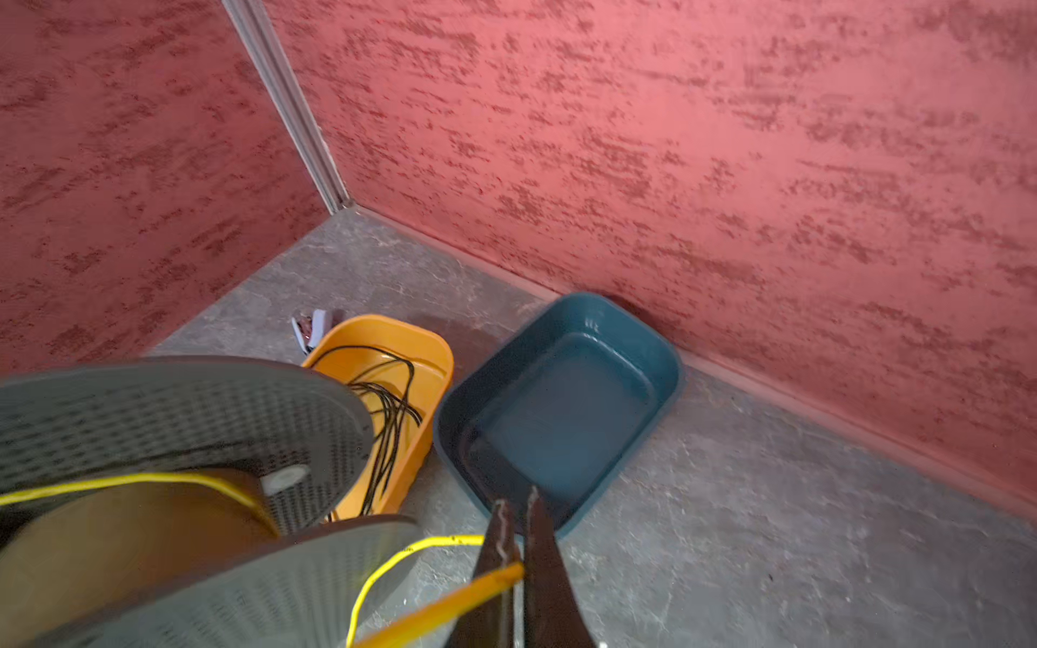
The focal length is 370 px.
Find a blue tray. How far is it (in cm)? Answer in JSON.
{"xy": [549, 417], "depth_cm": 41.1}
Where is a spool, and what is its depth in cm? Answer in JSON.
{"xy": [131, 536], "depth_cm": 12.0}
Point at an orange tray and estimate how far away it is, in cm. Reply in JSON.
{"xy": [379, 331], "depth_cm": 44.5}
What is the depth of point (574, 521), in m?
0.293
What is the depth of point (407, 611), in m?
0.318
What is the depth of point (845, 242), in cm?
29.0
